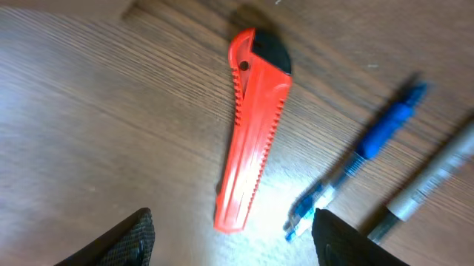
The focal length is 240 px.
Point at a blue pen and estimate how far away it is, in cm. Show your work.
Position in the image: (320, 196)
Edge pixels: (286, 233), (425, 83)
Span in pixels = sqrt((425 - 286)**2 + (233 - 83)**2) = 205 px
True span ~ 14.4 cm
Distance = focal length * true span / span in pixels = 240 * 14.4 / 205 = 16.9 cm
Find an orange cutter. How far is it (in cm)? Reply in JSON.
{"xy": [259, 58], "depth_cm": 13.3}
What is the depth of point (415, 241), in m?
0.199
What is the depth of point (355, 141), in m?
0.164
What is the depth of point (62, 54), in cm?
14.2
